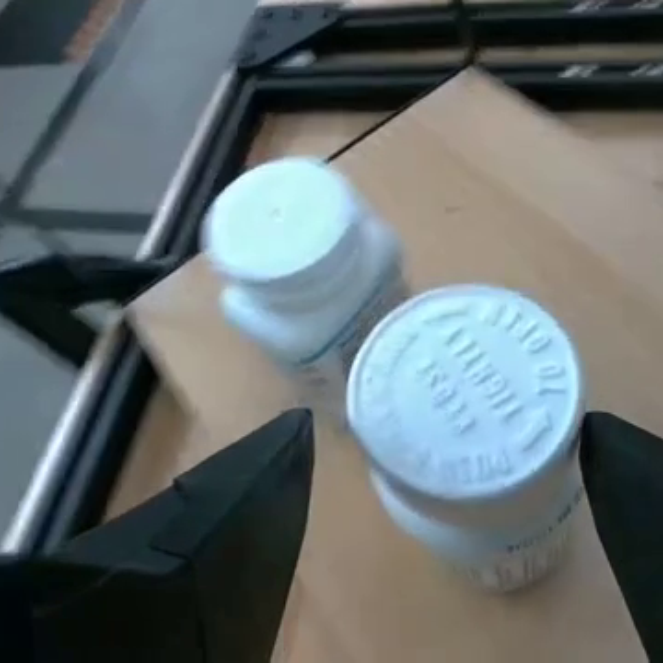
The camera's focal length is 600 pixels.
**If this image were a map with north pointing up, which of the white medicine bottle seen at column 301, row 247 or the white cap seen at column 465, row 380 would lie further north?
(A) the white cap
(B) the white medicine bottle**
B

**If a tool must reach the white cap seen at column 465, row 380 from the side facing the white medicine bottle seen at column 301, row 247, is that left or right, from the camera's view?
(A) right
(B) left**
B

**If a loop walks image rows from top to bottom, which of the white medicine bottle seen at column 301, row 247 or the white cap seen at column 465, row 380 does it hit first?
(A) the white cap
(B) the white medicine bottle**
B

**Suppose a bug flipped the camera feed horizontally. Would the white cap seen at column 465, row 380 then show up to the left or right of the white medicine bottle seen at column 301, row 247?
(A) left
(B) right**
A

